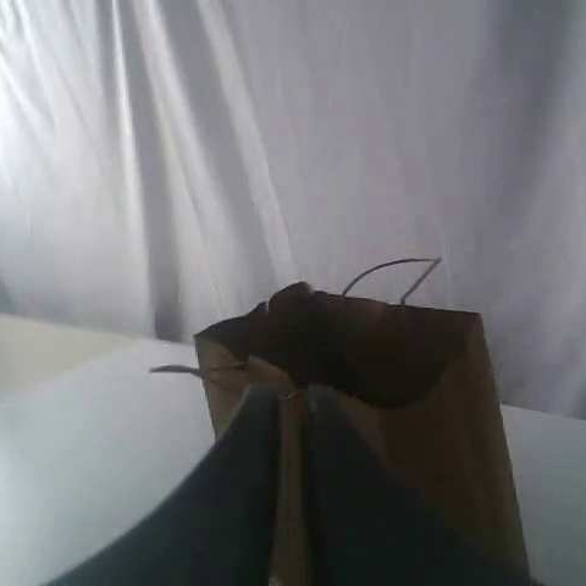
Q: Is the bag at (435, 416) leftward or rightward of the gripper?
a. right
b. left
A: a
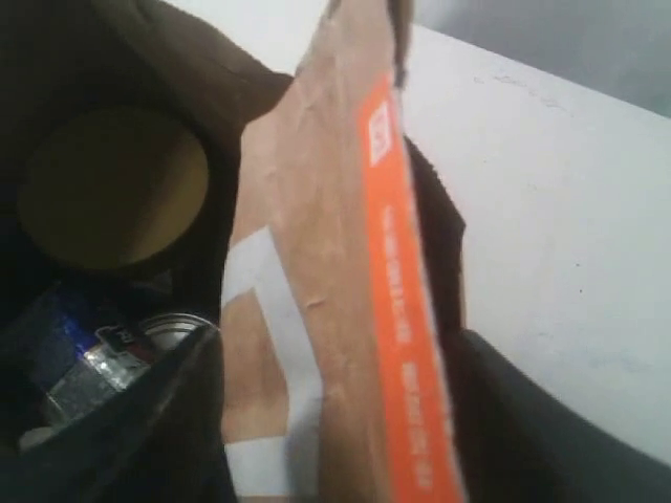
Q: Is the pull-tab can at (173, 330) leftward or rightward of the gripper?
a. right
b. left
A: b
